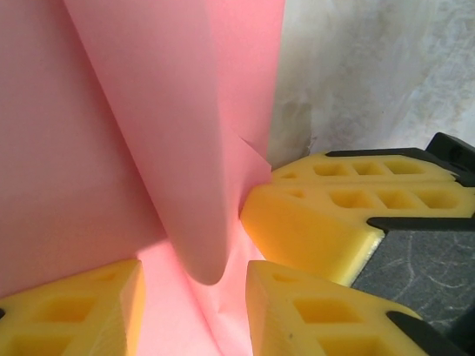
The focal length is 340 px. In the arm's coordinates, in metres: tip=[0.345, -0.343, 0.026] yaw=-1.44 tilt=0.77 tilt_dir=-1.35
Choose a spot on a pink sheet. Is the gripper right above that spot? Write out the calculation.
Pink sheet: at (35, 195)
Going straight down, the gripper lands at: (177, 262)
Offset right in the image ≈ -0.034 m
Offset up in the image ≈ 0.033 m
Image right, in the arm's axes = (cos(yaw), sin(yaw)) = (cos(-1.44), sin(-1.44)) = (0.130, -0.991)
Image up, in the arm's axes = (-sin(yaw), cos(yaw)) = (0.991, 0.130)
Move = offset right × image right + offset up × image up = -0.034 × (0.130, -0.991) + 0.033 × (0.991, 0.130) = (0.028, 0.038) m
Goal = tip + move = (0.345, -0.343) + (0.028, 0.038) = (0.373, -0.305) m
Length of the move = √(0.028² + 0.038²) = 0.047 m
Lined up (within 0.02 m)? 0.047 ≥ 0.02, so no
